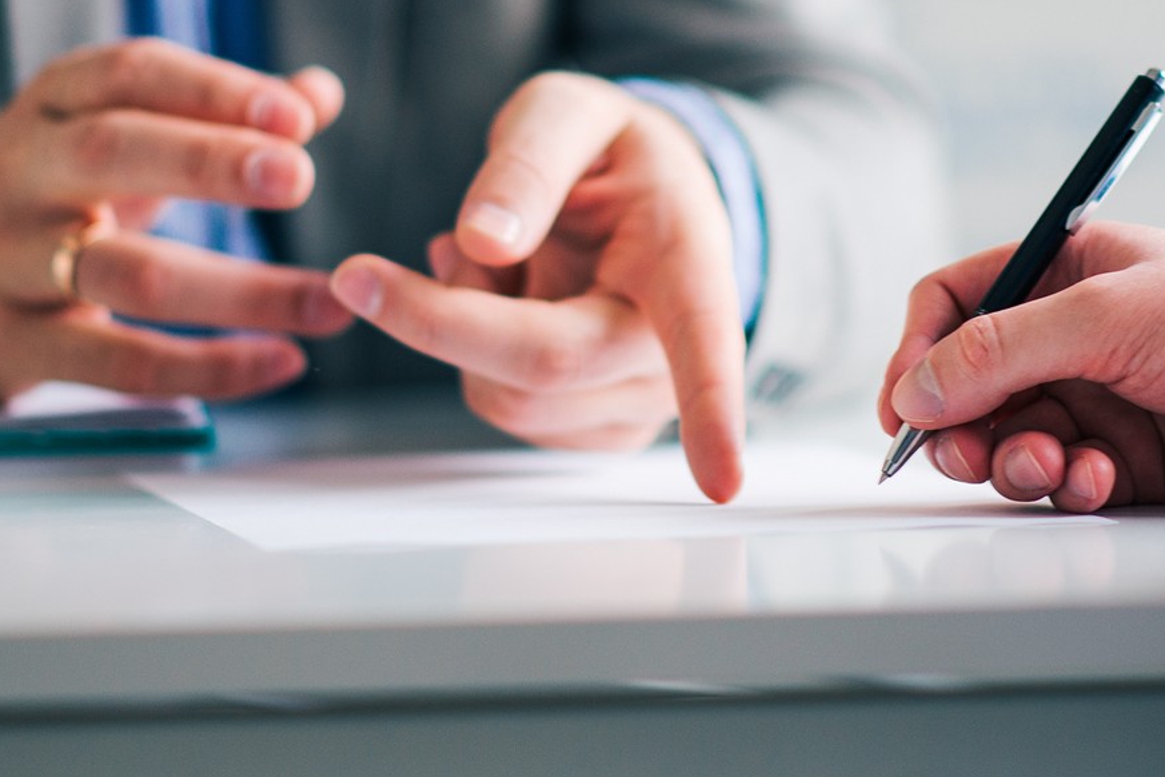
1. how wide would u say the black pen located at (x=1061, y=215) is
About 0.010 m.
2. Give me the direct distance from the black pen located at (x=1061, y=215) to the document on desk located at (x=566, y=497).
About 0.176 m.
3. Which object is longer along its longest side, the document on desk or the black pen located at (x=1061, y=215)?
The document on desk.
